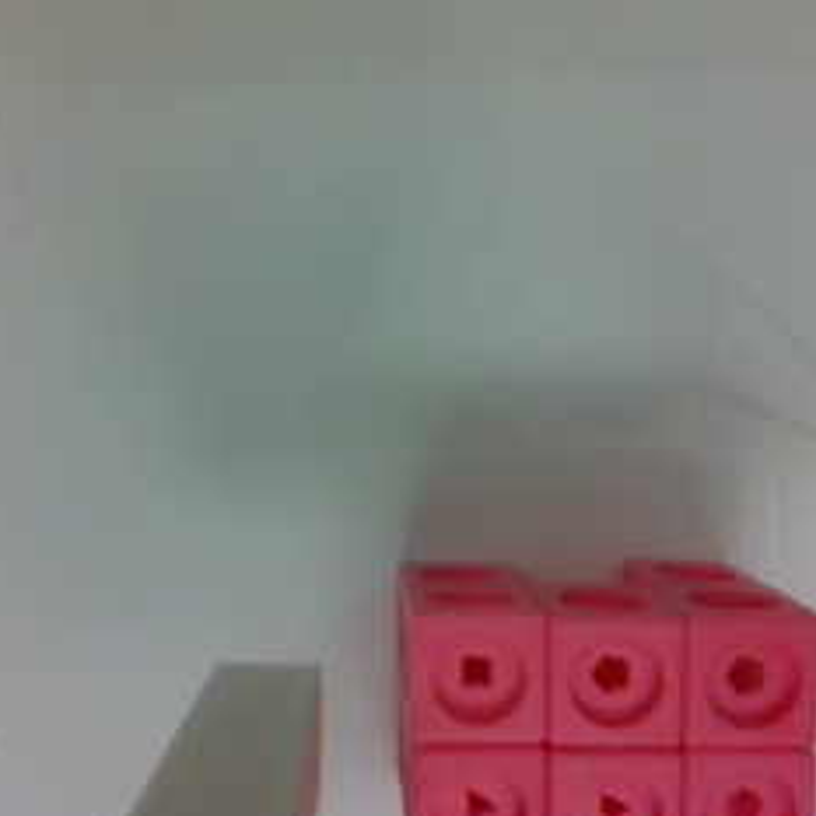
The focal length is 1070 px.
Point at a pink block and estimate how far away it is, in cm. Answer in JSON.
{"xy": [747, 796], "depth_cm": 16.1}
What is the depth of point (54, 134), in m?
0.19
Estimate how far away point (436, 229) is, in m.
0.19
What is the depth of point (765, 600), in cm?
16.6
